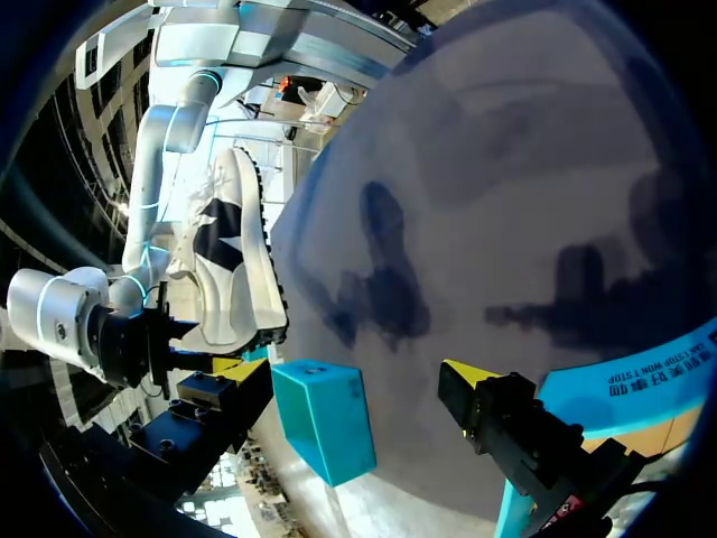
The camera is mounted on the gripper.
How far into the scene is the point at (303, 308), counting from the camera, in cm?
81.3 centimetres
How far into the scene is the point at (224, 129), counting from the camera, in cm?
278.3 centimetres
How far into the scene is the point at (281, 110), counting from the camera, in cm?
242.1 centimetres
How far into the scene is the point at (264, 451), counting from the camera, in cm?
659.3 centimetres
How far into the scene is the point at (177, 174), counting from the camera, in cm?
151.9 centimetres
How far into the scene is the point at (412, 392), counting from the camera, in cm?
39.3 centimetres
